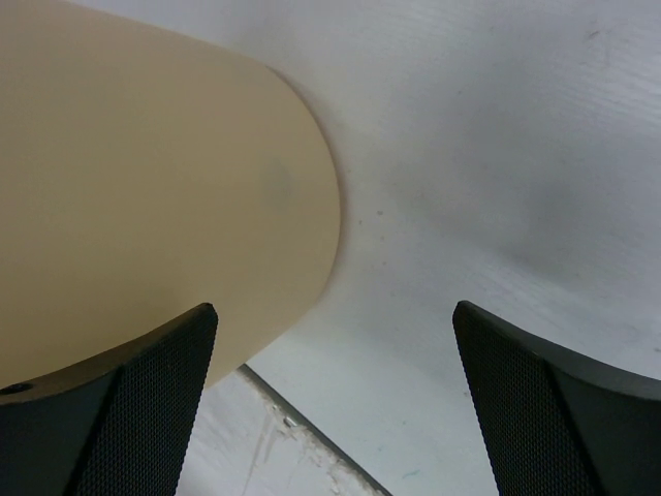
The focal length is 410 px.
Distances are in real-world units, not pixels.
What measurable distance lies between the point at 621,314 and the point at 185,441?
193 millimetres

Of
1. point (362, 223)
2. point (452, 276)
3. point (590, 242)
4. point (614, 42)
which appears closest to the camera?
point (614, 42)

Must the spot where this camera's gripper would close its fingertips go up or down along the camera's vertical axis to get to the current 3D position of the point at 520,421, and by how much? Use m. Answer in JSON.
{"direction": "down", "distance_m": 0.022}

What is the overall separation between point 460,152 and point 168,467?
7.34 inches

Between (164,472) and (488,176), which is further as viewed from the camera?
(488,176)

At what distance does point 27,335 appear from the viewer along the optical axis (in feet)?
0.373

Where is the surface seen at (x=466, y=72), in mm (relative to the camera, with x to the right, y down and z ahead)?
(63, -90, 200)

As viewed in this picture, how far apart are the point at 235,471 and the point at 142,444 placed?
1.153 feet

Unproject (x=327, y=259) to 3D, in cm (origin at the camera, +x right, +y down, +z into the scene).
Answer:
(-0.7, 0.3, 26.1)

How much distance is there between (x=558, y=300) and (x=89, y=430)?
0.202 m

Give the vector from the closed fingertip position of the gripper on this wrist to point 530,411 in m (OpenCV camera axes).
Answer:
(0.045, 0.018, -0.057)

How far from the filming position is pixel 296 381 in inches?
12.65

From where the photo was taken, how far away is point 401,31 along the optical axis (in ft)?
0.698

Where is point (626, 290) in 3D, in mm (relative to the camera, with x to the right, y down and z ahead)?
(132, 17, 185)

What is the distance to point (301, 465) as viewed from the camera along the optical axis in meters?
0.339

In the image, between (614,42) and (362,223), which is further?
(362,223)

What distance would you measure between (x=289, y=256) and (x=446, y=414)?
14.1 cm

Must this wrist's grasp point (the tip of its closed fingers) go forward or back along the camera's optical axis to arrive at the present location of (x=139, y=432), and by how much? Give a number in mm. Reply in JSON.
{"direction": "back", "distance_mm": 56}

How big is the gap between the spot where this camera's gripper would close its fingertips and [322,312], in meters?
0.142

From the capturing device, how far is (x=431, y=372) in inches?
9.95

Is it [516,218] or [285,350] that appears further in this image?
[285,350]

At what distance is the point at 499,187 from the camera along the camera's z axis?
20.5 cm

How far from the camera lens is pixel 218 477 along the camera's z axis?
0.420 metres

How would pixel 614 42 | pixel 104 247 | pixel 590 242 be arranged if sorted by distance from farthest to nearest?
pixel 590 242 → pixel 614 42 → pixel 104 247

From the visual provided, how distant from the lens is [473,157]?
8.20 inches

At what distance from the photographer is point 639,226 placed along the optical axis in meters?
0.176

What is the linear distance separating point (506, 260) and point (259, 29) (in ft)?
0.691
